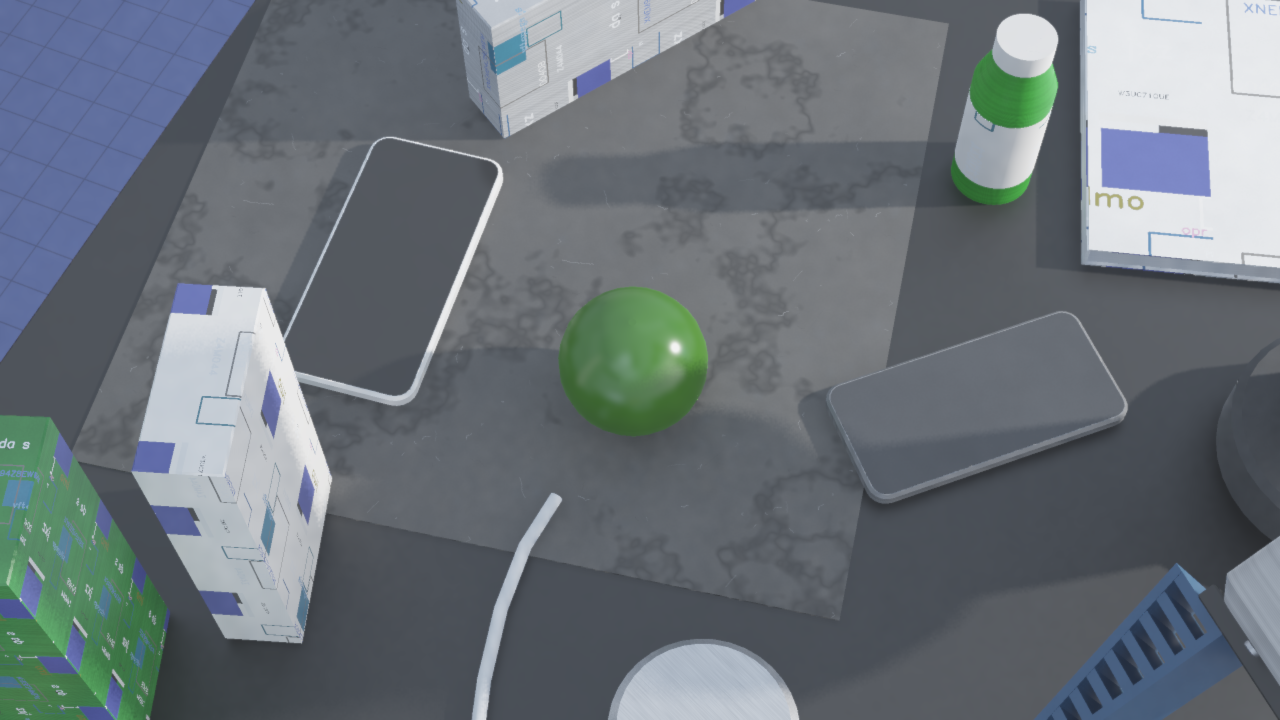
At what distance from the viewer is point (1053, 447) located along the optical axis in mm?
882

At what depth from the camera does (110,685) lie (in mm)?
756

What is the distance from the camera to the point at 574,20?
36.99 inches

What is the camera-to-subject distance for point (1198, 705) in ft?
2.669

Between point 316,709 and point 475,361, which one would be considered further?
point 475,361

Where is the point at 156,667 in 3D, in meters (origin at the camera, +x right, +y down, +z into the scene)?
(-0.225, 0.143, 0.821)

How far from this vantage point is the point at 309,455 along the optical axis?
82.3cm

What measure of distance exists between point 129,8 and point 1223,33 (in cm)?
147.9

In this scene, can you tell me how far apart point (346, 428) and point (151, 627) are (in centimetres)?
14.1

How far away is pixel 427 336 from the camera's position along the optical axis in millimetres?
907

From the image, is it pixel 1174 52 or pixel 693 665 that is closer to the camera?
pixel 693 665

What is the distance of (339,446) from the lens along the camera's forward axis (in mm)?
884

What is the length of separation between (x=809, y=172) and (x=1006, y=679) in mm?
302

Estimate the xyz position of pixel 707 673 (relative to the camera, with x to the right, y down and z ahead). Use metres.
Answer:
(0.030, 0.140, 0.786)

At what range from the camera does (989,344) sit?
0.902 m

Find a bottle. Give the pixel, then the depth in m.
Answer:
(1007, 112), 0.891 m

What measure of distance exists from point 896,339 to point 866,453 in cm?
7.5
